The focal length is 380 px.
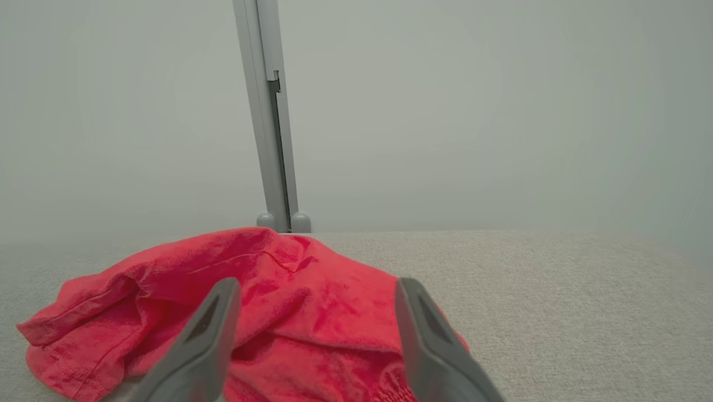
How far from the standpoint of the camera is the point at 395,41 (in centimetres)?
65.4

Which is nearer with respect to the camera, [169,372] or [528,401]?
[169,372]

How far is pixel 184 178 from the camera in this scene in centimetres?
74.0

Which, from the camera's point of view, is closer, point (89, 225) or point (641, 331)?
point (641, 331)

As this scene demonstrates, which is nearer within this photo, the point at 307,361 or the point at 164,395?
the point at 164,395

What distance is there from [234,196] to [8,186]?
19.65 inches

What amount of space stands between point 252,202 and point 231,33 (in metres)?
0.300

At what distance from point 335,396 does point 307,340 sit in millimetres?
30

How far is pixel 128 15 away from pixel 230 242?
1.967 feet

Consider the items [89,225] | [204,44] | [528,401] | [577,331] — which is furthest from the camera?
[89,225]

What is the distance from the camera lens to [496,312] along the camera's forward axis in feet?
1.036

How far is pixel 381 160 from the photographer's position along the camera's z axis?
2.397ft

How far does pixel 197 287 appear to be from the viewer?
226 millimetres

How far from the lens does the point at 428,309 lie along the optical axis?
9.4 cm

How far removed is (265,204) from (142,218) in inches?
10.71

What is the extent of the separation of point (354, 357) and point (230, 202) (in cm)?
64.3

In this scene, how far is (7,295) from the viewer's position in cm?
32.6

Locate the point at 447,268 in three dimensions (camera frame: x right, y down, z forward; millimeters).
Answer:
(87, 66, 378)

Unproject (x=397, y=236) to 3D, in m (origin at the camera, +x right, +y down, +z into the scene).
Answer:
(0.046, 0.041, 0.444)

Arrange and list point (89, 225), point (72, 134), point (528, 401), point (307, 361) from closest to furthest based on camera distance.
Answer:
point (307, 361)
point (528, 401)
point (72, 134)
point (89, 225)

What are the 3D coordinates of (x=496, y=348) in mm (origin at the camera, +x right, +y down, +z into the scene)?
(100, 106, 277)

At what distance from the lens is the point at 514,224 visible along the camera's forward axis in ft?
2.569

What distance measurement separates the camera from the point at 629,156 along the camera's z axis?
2.384 ft
